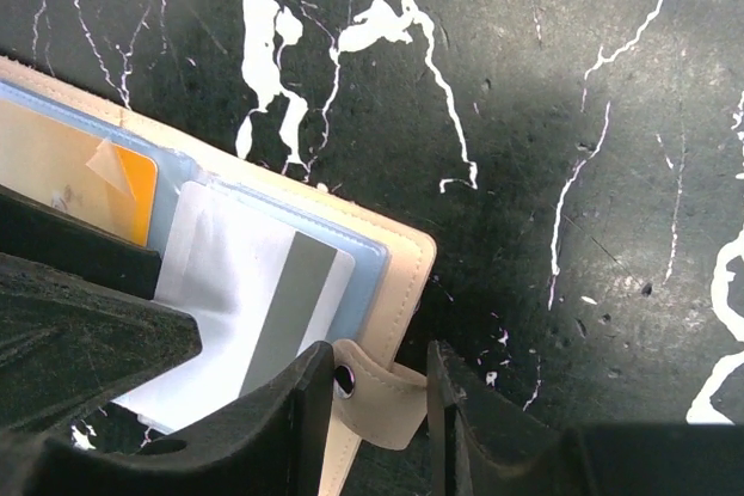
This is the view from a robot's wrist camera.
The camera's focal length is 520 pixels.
Check whether the card holder at column 380, row 415 sits less than 45 mm away from the jaw tips. Yes or no? yes
State whether the orange-gold VIP card at column 85, row 176 appears left or right of the gripper. left
With 20 mm more along my pointing direction, would I still be short of the orange-gold VIP card at column 85, row 176? Yes or no? yes
